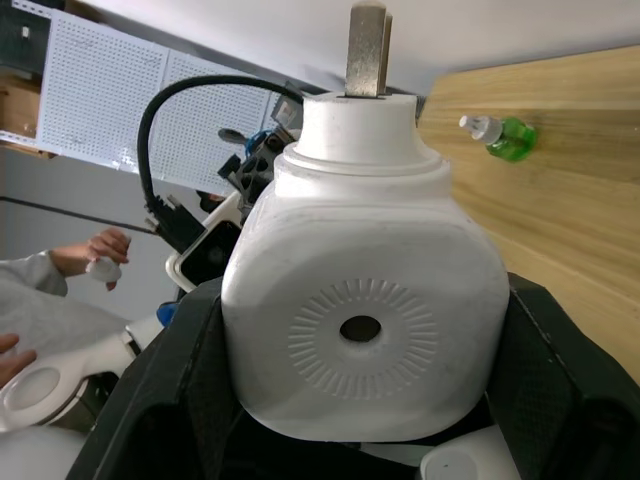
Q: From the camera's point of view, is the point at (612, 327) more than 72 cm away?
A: No.
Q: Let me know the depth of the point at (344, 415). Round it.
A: 8 cm.
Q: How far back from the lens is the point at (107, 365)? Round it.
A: 29 cm.
